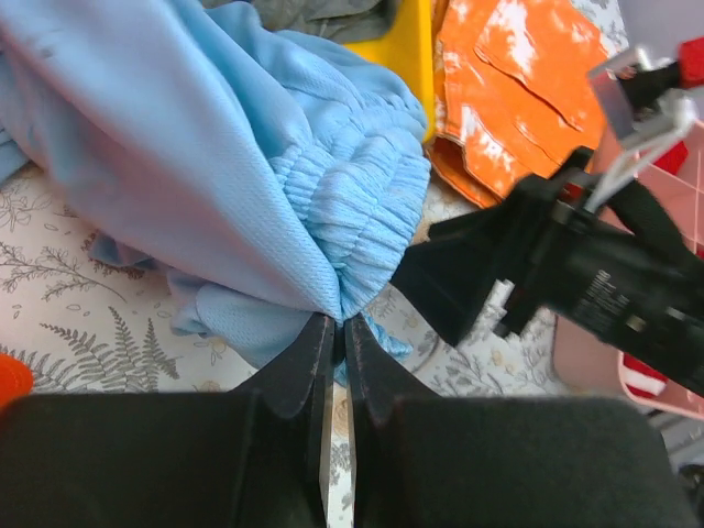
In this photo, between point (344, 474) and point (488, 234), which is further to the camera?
point (344, 474)

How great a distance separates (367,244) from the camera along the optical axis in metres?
0.134

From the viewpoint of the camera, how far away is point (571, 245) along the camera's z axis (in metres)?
0.210

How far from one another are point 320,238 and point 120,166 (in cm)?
9.4

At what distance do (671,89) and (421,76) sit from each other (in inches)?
8.44

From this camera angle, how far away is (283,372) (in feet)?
0.292

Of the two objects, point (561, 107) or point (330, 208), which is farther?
point (561, 107)

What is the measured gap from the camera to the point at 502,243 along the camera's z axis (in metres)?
0.211

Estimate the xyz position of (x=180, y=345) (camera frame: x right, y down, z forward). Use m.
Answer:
(-0.122, 0.058, 0.323)

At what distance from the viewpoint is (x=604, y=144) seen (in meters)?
0.449

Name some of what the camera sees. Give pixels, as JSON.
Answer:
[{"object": "shorts", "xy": [220, 143]}]

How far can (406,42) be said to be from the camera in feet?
1.252

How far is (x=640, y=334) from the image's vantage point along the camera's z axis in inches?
8.11

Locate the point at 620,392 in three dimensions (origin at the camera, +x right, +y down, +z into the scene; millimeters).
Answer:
(239, 107, 368)

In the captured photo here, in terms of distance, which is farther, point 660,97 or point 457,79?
point 457,79

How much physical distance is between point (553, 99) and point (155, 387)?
1.512 ft

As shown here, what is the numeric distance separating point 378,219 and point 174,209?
8.0 centimetres

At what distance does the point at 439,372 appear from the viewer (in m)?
0.398
